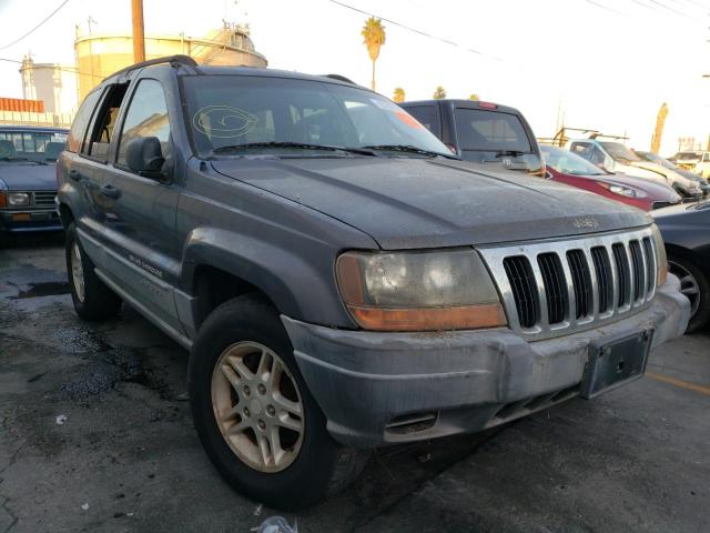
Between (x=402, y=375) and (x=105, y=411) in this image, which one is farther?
(x=105, y=411)

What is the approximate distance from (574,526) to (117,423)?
88.8 inches

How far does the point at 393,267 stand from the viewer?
1.78 m

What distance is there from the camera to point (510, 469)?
101 inches

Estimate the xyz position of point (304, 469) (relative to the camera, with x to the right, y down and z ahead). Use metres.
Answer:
(-0.18, 0.74, 2.02)

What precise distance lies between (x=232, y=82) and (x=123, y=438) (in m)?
1.96

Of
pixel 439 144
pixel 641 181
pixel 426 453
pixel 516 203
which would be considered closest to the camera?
pixel 516 203

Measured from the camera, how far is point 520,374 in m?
1.78

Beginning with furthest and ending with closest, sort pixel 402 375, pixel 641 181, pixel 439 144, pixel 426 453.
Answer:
pixel 641 181 > pixel 439 144 > pixel 426 453 > pixel 402 375

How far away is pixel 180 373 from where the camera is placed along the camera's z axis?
362cm

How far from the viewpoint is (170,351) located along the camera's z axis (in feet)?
13.2

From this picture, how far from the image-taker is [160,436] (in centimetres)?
281

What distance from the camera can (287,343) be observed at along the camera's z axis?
1951 mm

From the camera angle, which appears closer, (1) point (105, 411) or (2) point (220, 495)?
(2) point (220, 495)

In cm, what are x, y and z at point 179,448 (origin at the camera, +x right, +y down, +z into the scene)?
(-86, 88, 271)

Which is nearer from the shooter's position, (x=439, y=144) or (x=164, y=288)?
(x=164, y=288)

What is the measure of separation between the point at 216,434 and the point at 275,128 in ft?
5.16

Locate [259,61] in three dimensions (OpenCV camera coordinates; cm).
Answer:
(-630, -1345, 3656)

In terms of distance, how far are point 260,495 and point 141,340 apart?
239 cm

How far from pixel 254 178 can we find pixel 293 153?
20.2 inches

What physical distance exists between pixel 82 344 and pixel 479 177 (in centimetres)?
315

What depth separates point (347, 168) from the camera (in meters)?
2.57

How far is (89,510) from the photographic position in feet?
7.31
